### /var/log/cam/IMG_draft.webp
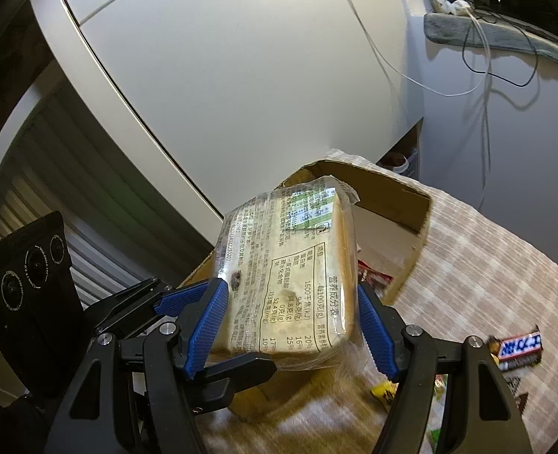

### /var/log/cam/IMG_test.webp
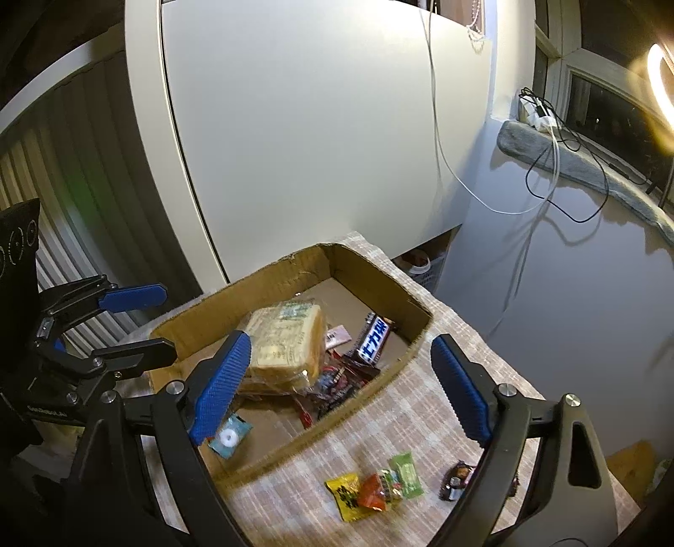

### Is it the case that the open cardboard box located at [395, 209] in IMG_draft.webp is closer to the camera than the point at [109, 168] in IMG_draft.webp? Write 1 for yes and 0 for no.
1

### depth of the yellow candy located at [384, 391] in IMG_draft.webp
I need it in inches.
~5.7 inches

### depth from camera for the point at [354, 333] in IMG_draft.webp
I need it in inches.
~3.4 inches

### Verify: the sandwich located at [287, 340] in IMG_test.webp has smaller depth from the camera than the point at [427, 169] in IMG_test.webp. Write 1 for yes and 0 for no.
1

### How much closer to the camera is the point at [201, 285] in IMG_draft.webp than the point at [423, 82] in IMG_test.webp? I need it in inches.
7.9 inches

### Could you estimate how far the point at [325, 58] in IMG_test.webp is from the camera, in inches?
~9.8 inches

